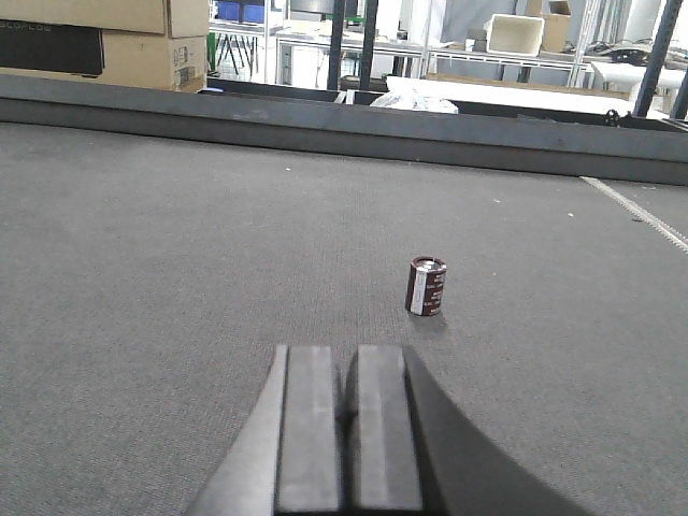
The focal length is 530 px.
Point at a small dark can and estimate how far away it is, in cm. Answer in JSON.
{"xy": [427, 287], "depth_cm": 43.2}
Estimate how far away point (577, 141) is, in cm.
88.8
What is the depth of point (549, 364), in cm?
39.8
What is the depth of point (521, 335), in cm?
43.0
